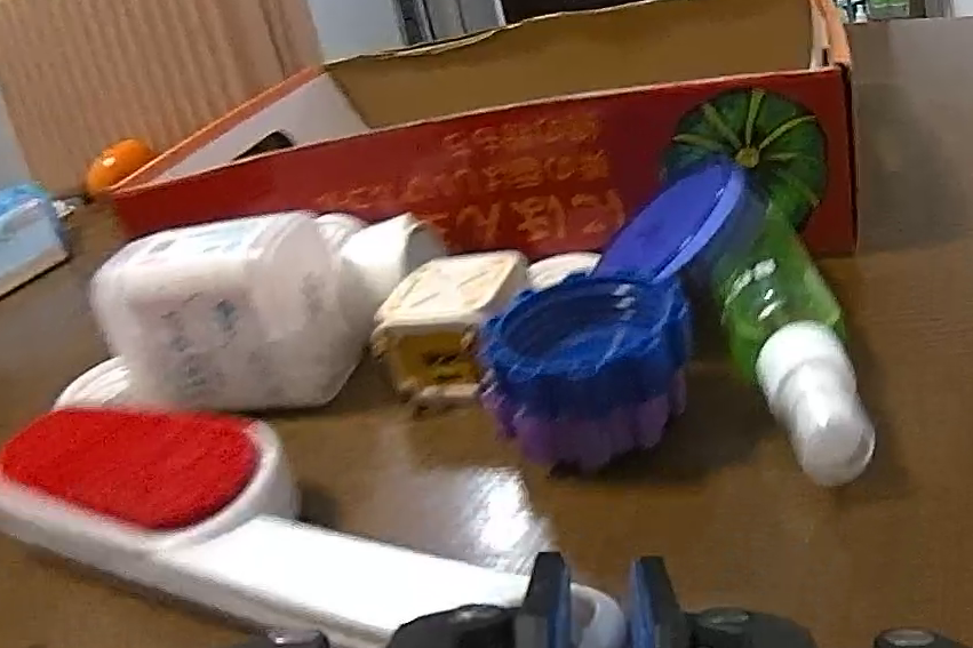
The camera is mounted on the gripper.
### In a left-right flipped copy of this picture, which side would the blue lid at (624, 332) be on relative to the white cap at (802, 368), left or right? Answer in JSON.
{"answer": "right"}

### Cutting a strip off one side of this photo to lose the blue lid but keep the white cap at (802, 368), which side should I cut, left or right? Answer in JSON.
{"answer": "left"}

